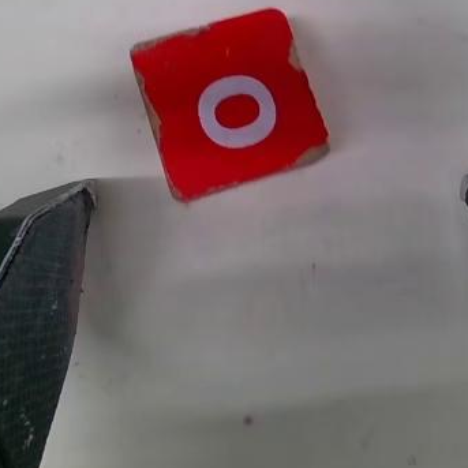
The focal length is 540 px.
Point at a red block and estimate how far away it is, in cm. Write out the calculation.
Pixel: (232, 108)
Opposite edges: (152, 125), (306, 79)
Size in pixels = sqrt((306 - 152)^2 + (125 - 79)^2) = 161 px
Physical size ≈ 3.2 cm
Depth = focal length * physical size / size in pixels = 540 * 3.2 / 161 = 10.7 cm
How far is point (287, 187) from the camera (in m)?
0.10
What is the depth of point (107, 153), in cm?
10.5
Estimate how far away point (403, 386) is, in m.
0.10
